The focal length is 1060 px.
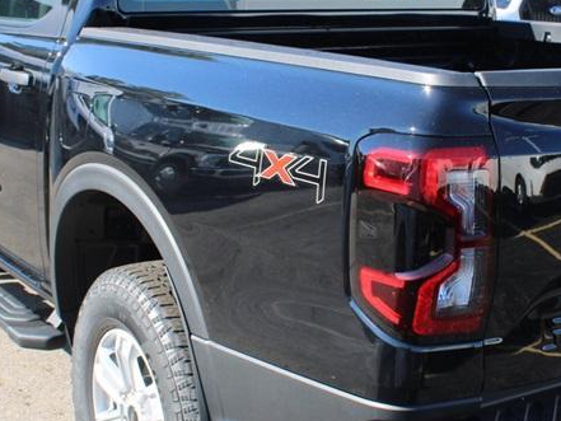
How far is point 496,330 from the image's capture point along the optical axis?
234 cm

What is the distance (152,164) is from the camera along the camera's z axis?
2977 mm

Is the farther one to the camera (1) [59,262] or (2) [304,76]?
(1) [59,262]

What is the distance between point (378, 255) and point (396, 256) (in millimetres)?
44

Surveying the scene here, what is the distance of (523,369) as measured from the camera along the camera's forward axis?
94.4 inches

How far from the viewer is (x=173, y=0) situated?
372cm

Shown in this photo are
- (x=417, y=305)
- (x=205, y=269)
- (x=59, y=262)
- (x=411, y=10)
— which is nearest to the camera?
(x=417, y=305)

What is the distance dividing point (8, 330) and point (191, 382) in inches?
46.7

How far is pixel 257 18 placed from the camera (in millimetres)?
3876

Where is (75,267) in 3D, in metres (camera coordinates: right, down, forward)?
(-0.68, 0.19, 3.61)

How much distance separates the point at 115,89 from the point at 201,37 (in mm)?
321

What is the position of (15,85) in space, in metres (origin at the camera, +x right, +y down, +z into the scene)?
(-0.94, -0.44, 3.81)

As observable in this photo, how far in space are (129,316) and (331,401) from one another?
838 millimetres

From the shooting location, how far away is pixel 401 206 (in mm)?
2256

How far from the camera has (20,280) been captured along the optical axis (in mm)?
4167

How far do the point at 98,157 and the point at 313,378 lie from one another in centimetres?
112

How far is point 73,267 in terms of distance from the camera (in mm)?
3600

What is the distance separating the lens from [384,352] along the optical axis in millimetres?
2312

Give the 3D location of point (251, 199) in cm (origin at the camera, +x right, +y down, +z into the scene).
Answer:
(-7, -3, 262)

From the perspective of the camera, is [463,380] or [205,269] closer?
[463,380]

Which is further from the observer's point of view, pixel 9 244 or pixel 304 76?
pixel 9 244

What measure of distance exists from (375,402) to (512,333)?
0.34m

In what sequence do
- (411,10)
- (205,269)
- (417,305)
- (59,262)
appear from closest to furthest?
(417,305), (205,269), (59,262), (411,10)
